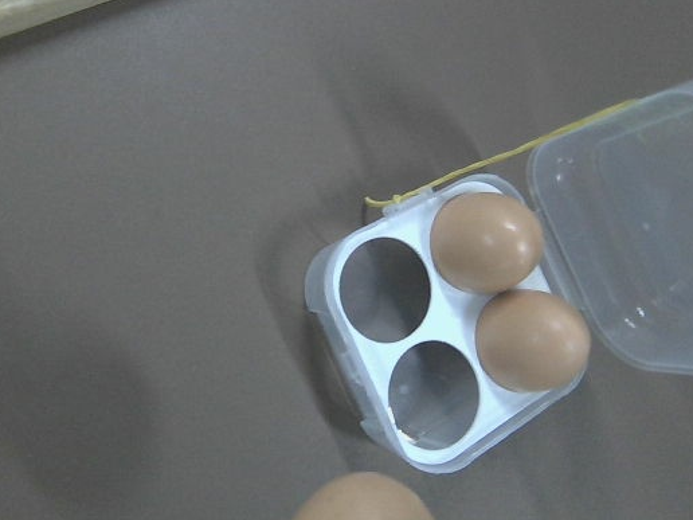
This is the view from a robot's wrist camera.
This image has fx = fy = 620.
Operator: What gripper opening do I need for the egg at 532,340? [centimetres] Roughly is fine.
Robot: 4
